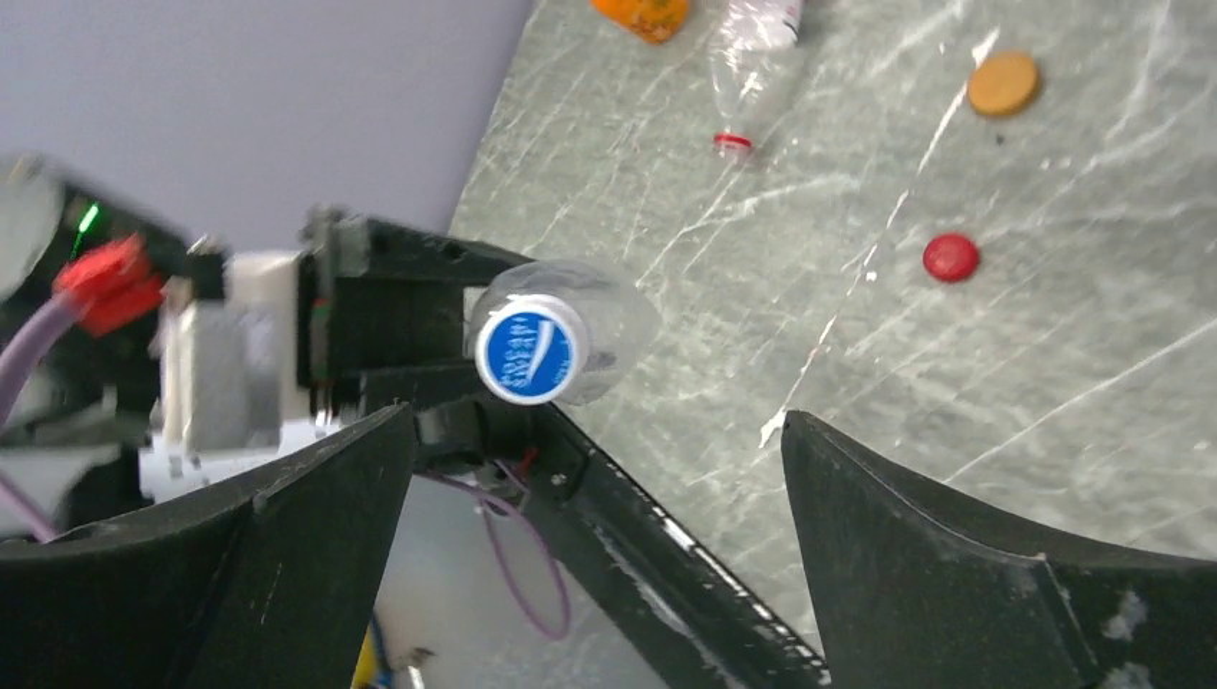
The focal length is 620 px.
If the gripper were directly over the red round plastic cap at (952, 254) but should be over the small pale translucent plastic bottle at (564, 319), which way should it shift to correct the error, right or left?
left
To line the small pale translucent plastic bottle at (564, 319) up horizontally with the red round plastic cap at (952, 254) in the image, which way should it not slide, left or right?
left
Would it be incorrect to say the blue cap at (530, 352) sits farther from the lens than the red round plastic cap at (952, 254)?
yes
